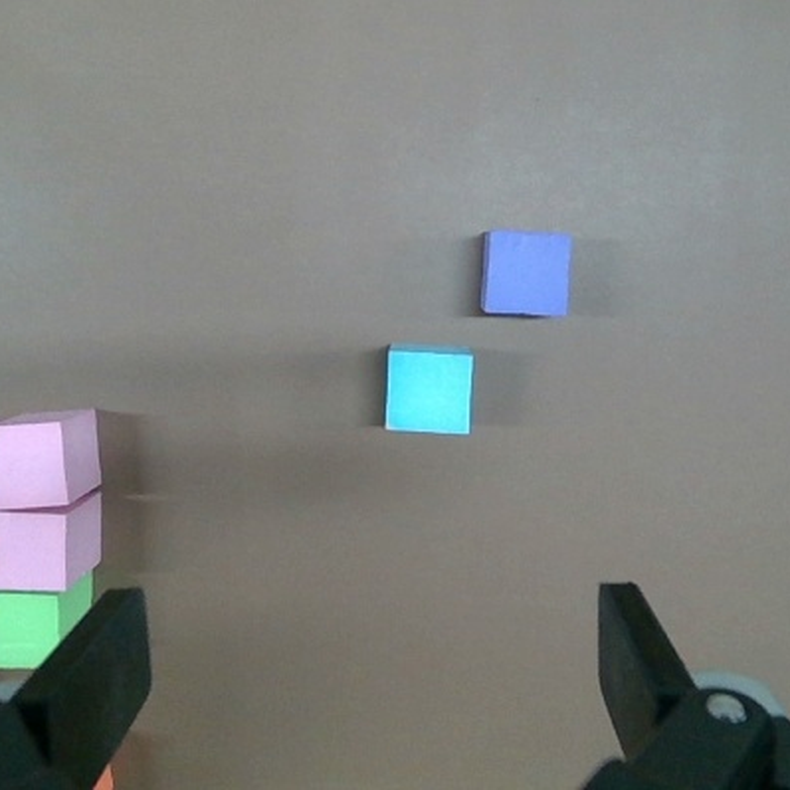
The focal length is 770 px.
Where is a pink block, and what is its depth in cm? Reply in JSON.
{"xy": [40, 551], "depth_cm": 56.3}
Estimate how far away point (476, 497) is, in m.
0.622
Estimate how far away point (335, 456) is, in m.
0.621
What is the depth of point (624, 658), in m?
0.130
